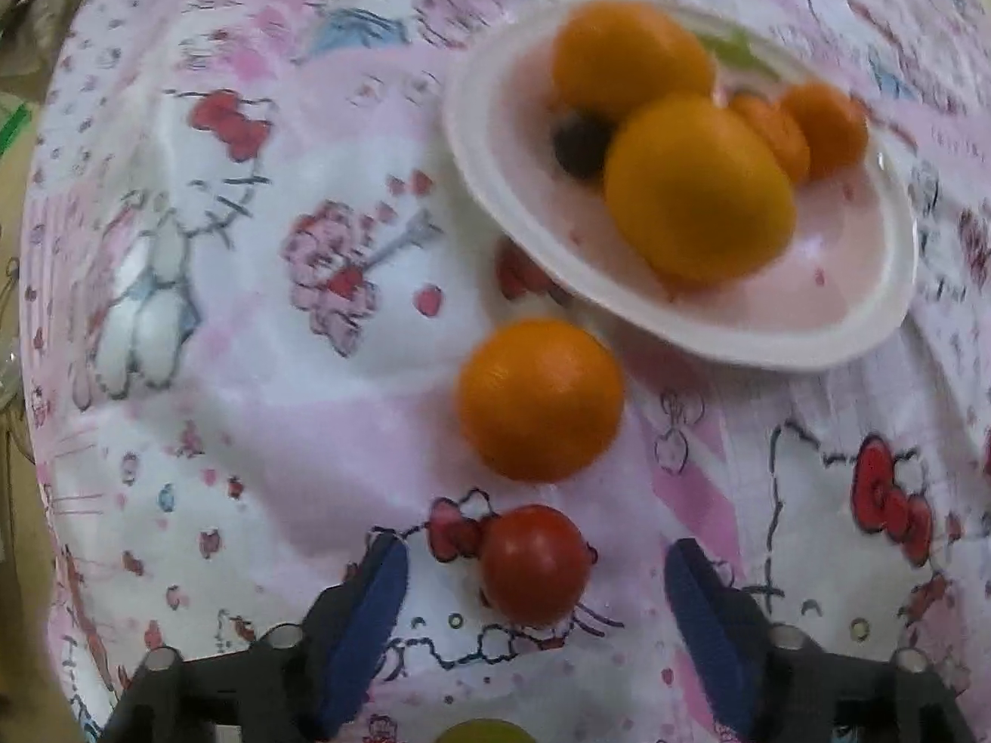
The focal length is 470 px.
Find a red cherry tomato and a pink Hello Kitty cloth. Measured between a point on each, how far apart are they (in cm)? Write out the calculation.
Red cherry tomato: at (533, 552), depth ≈ 11.4 cm
Pink Hello Kitty cloth: at (265, 272), depth ≈ 12.3 cm
Difference in the image plane ≈ 11.6 cm
Depth difference = 12.3 - 11.4 = 0.9 cm
Distance = sqrt(difference in the image plane^2 + depth difference^2) = sqrt(11.6^2 + 0.9^2) = 11.6 cm
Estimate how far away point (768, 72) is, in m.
0.16
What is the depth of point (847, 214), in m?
0.16
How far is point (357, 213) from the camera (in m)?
0.13
